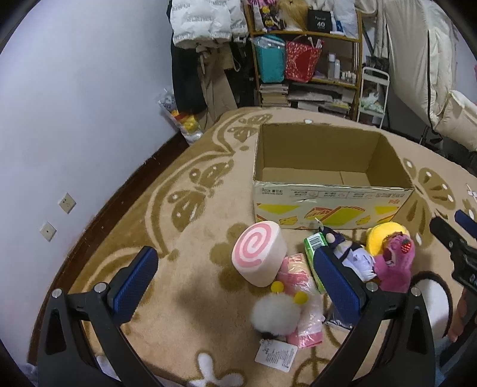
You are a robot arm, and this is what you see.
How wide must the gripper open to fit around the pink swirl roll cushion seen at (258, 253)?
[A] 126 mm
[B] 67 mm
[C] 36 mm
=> [B] 67 mm
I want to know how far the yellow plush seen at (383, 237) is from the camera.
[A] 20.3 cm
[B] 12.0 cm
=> [A] 20.3 cm
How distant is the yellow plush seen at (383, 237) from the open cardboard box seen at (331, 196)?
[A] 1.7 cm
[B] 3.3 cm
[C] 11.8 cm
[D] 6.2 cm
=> [C] 11.8 cm
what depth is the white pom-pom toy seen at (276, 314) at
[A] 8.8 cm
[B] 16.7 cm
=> [B] 16.7 cm
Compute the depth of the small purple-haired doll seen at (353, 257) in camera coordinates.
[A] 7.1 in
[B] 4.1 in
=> [A] 7.1 in
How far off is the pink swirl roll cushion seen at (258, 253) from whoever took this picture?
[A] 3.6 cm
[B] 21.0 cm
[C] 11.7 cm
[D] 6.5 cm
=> [B] 21.0 cm
